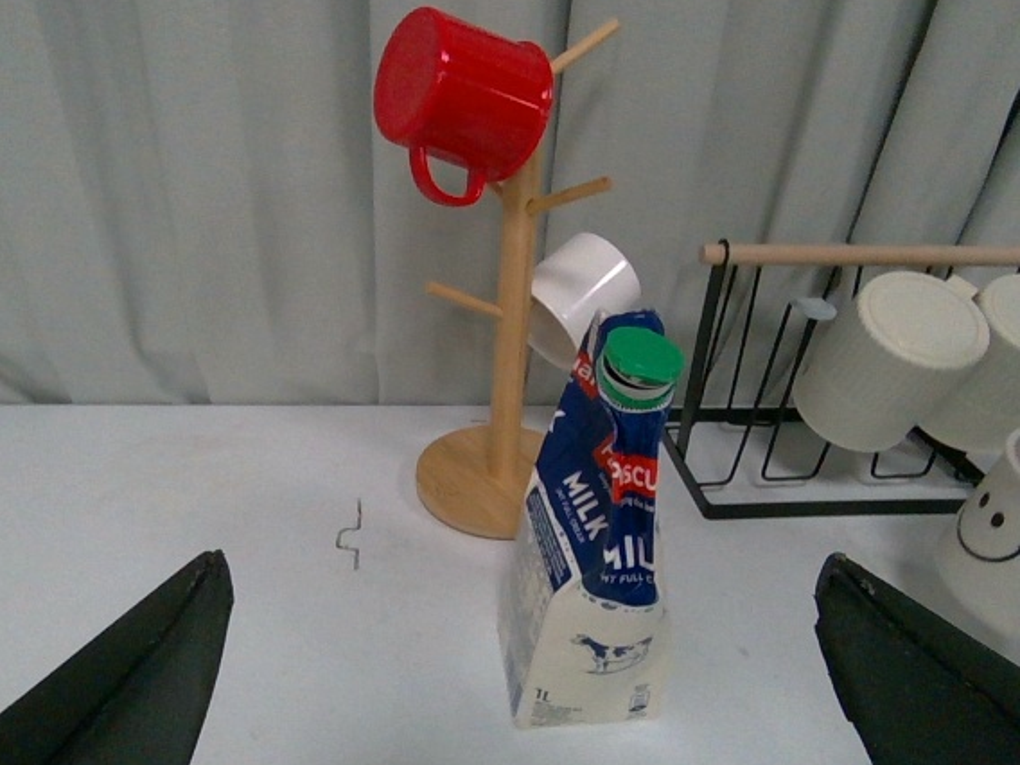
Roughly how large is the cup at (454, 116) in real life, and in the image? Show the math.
True span: about 8.4 cm
Edge pixels: (426, 196), (485, 30)
Span in pixels = sqrt((485 - 426)^2 + (196 - 30)^2) = 176 px
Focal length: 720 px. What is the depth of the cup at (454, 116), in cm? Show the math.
Depth = focal length * true span / span in pixels = 720 * 8.4 / 176 = 34.4 cm
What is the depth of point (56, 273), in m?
0.524
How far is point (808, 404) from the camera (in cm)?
48.2
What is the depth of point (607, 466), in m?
0.296
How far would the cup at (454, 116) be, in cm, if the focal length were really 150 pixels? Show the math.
Depth = focal length * true span / span in pixels = 150 * 8.4 / 176 = 7.2 cm
